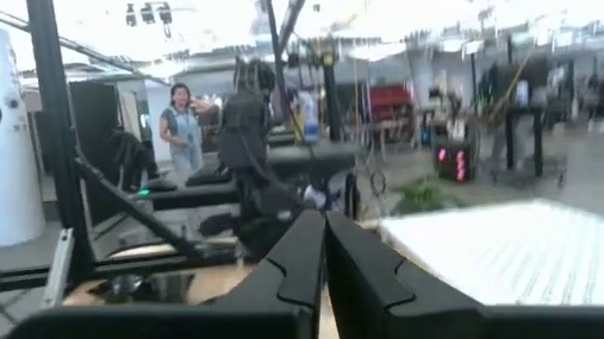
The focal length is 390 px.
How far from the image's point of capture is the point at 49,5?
0.673 metres

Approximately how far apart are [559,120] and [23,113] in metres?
5.723

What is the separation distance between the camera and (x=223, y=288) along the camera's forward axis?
2.040ft

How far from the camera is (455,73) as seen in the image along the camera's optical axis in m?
4.578

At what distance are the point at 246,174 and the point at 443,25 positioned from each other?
456.3 centimetres

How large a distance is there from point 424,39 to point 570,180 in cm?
213.3

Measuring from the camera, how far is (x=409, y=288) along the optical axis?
65mm

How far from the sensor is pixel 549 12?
4.504 m

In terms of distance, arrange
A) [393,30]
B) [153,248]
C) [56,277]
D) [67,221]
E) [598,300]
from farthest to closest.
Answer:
[393,30]
[153,248]
[67,221]
[56,277]
[598,300]

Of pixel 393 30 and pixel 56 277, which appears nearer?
pixel 56 277

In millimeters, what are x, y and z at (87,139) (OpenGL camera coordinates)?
(-1646, 228, -2894)

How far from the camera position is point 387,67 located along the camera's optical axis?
445.6cm

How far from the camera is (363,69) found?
14.496 feet

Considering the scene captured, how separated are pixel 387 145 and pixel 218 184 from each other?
3487 mm

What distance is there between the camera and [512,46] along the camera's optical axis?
4.595 m

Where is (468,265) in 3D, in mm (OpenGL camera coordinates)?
(139, -81, -332)

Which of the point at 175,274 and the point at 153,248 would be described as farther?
the point at 153,248

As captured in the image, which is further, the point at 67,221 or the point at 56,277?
the point at 67,221

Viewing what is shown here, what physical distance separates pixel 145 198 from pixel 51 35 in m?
0.643

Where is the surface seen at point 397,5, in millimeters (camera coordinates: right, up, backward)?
(1067, 1847, -4350)

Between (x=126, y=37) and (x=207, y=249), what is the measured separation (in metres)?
3.836

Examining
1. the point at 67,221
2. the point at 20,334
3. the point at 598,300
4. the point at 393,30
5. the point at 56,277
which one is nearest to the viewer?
the point at 20,334

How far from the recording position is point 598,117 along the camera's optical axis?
15.376 feet
